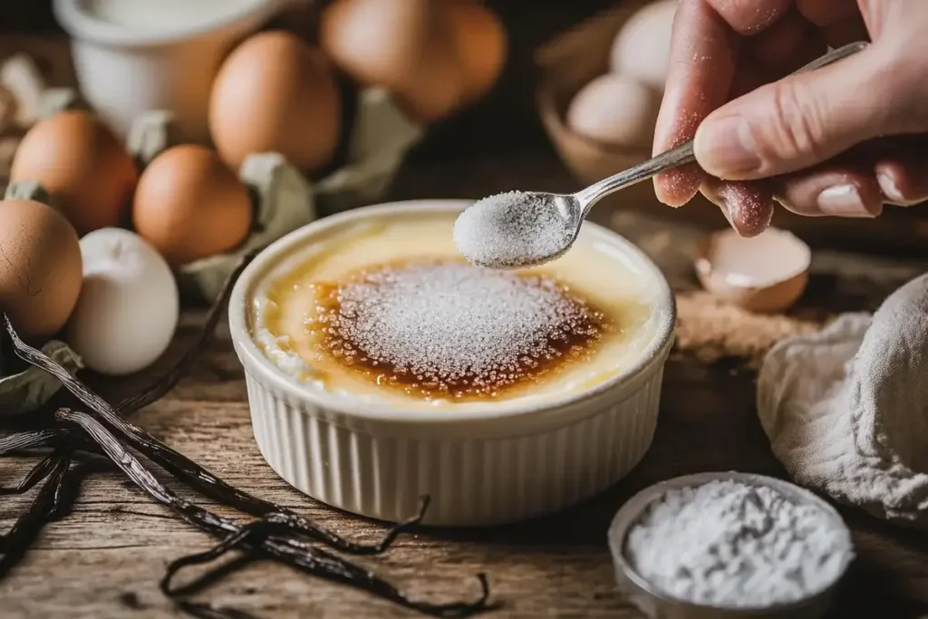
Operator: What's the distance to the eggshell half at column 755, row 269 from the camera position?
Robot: 56.5 cm.
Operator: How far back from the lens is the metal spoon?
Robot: 48.4 cm.
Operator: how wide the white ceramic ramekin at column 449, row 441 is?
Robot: 11.3 cm.
